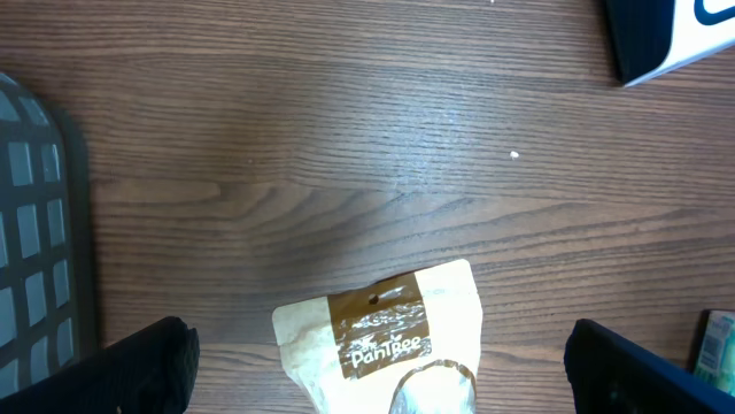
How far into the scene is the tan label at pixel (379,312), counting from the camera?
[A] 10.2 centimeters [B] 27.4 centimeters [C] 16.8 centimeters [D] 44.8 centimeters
B
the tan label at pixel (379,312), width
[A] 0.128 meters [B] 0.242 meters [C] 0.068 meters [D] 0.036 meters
C
